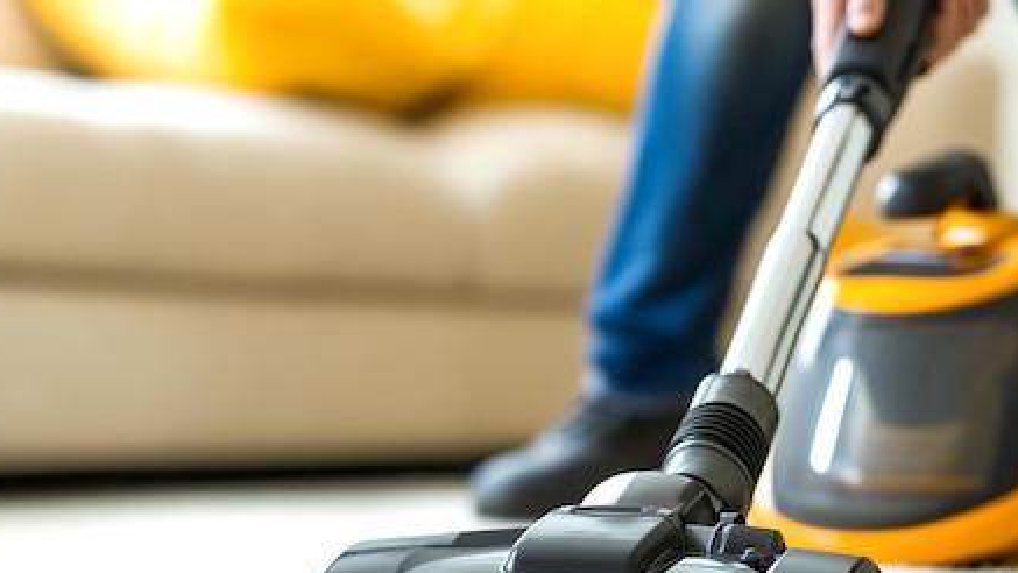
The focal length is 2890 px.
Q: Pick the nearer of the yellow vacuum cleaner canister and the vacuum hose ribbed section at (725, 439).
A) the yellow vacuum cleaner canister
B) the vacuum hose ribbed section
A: B
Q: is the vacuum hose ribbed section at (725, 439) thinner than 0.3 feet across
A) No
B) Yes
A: B
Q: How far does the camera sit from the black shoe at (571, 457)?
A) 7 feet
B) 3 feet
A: A
